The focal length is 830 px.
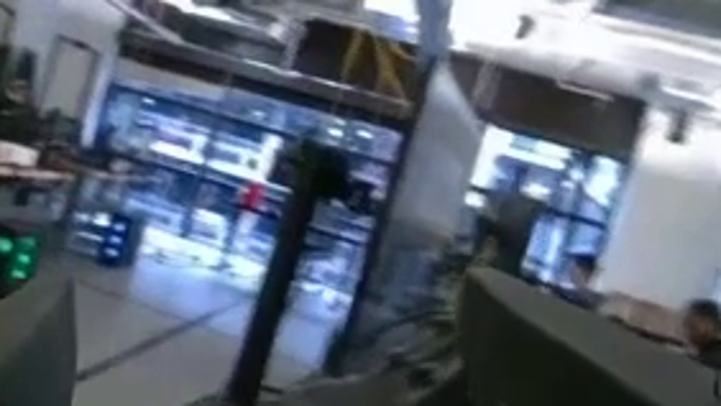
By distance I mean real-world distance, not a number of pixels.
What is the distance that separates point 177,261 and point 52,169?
1048mm

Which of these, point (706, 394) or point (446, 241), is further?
point (446, 241)

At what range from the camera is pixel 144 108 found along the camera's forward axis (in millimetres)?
5522

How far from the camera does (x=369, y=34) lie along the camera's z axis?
18.463 ft

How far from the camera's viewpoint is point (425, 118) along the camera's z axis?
3.521ft

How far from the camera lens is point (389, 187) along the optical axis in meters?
1.04

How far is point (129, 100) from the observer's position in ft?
18.09

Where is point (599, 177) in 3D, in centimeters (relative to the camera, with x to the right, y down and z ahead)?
(140.9, -16.9, 545.3)

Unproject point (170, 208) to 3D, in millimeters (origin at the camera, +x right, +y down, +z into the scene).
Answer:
(-1303, 36, 5539)

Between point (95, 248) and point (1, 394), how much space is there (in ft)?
18.78

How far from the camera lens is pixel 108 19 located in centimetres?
543.7

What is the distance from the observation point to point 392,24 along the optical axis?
5.61 m

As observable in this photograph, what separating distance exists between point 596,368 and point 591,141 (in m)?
5.57

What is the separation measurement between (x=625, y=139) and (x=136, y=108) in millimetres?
3114

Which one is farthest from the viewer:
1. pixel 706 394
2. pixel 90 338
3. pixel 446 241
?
pixel 90 338

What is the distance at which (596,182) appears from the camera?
17.880 ft

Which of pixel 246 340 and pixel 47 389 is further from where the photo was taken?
pixel 246 340

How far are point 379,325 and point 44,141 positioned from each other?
15.382 ft

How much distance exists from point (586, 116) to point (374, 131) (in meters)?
1.29

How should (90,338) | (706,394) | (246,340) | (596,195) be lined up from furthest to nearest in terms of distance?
(596,195)
(90,338)
(246,340)
(706,394)

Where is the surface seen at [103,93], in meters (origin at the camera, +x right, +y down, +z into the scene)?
(-1.764, -0.755, 5.464)

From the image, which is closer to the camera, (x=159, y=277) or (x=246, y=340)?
(x=246, y=340)

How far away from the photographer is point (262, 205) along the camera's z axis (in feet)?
18.33
